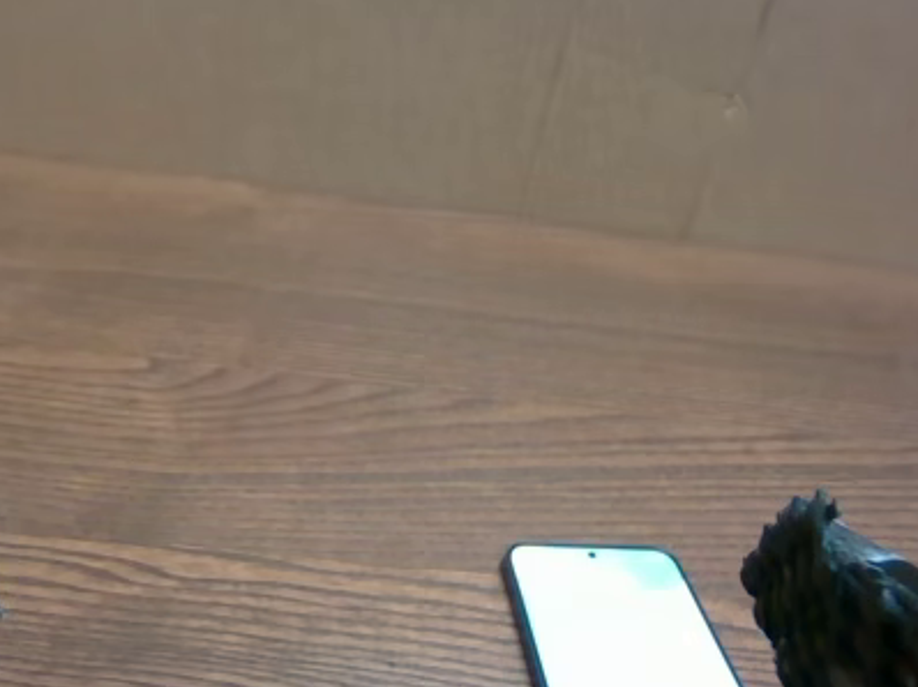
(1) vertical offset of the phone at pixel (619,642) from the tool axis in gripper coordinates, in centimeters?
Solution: down by 17.2 centimeters
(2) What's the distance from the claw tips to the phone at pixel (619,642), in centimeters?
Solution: 23.4 centimeters
